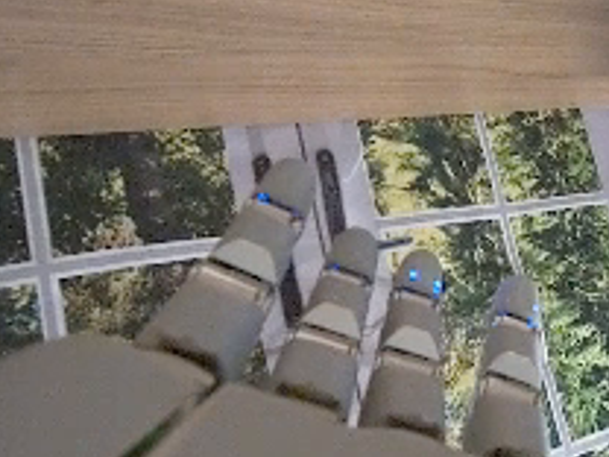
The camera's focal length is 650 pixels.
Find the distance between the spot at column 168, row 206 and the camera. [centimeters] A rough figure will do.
about 50 cm
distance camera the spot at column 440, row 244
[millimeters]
about 524 mm
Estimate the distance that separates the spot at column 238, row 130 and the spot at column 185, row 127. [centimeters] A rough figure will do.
about 4 cm
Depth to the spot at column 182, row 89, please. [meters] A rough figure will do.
about 0.46 m
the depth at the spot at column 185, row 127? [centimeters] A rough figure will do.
about 51 cm
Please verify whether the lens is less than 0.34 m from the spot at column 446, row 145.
no
